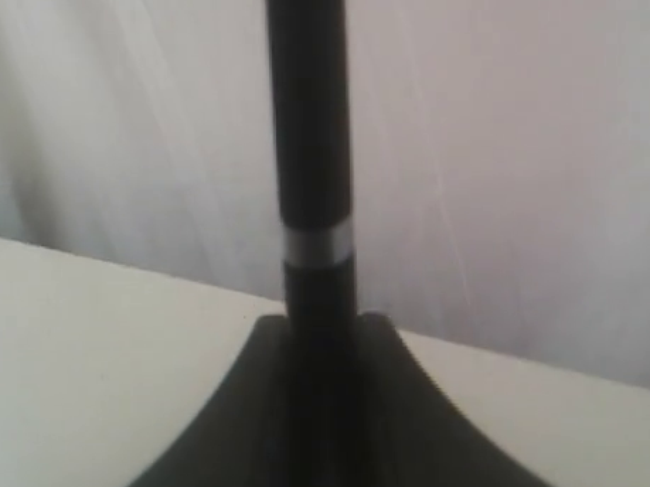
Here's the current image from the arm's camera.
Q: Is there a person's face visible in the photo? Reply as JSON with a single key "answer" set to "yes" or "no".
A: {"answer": "no"}
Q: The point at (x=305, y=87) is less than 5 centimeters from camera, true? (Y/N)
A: N
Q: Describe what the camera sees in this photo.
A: A dark, blurry rod with a lighter grey band around it stands upright in the middle of the view, with dark gripper-like shapes on either side of its lower part. Behind it is a plain pale surface, and beyond that is a light, greyish-pink backdrop that looks like hanging fabric or sheeting.
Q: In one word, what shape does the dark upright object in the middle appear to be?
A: Cylindrical
